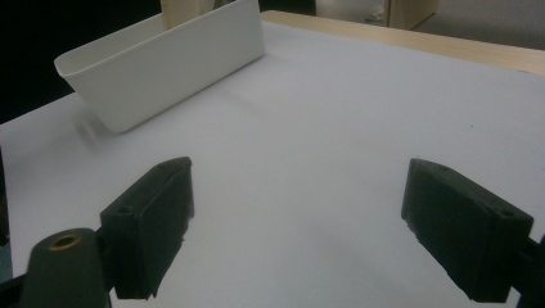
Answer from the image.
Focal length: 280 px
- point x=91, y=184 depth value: 310 millimetres.
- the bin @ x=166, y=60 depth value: 355 millimetres.
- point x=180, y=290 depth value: 204 millimetres.
